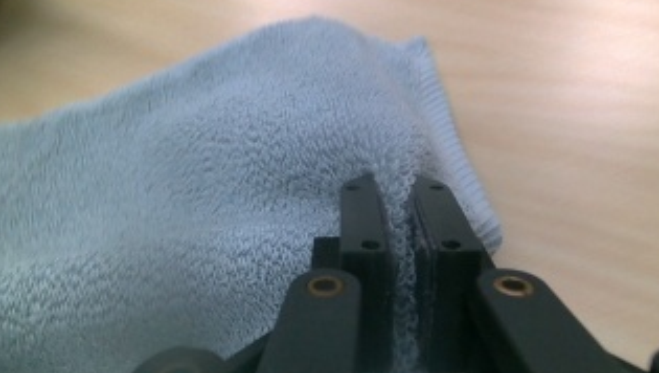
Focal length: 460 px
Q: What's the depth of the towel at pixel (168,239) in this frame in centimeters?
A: 12.7
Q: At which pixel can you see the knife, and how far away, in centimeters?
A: Not found.
